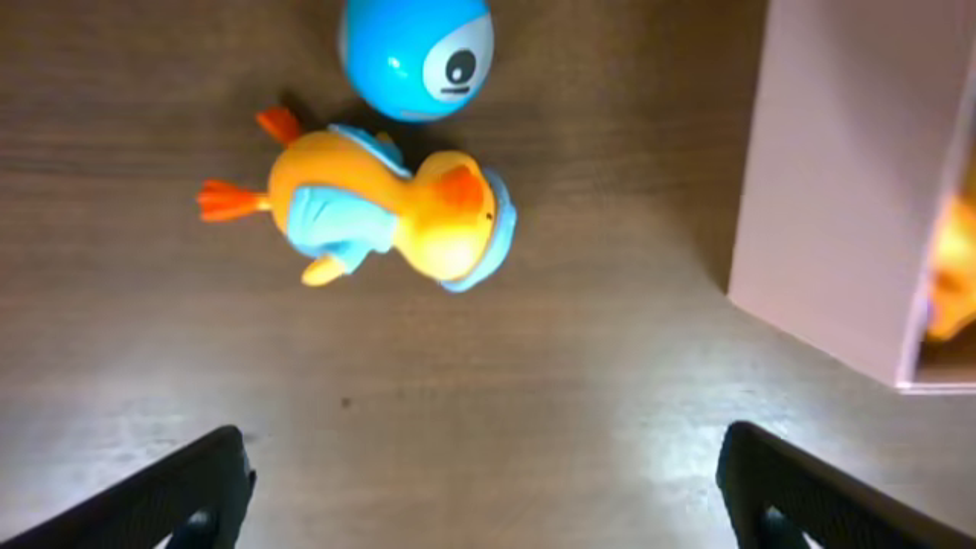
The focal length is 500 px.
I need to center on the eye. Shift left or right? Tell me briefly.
Left, judging by the image.
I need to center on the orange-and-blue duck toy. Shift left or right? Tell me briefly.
Left, judging by the image.
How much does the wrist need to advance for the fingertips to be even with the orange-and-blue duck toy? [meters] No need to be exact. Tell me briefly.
Roughly 0.11 metres ahead of the tips.
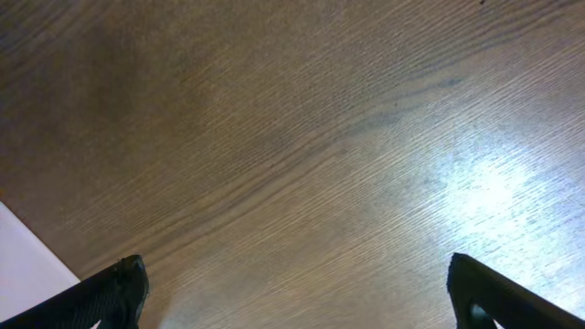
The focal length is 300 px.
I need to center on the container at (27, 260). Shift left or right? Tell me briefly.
Left, judging by the image.
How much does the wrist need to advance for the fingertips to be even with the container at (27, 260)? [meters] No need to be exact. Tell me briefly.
Roughly 0.11 metres ahead of the tips.
